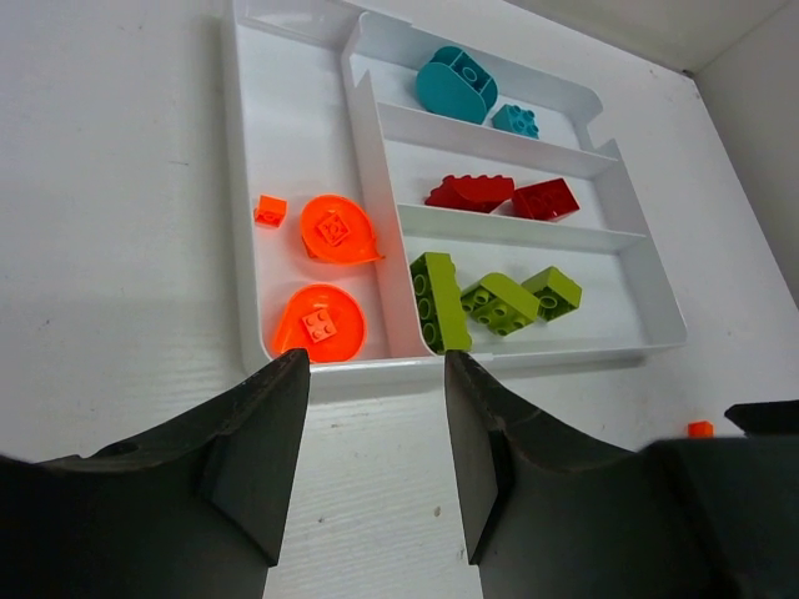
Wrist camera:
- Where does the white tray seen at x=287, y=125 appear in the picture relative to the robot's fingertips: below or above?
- above
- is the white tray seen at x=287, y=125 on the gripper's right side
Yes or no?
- no
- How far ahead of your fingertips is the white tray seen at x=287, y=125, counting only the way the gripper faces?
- 219 millimeters
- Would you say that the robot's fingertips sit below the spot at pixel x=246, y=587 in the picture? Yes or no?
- no
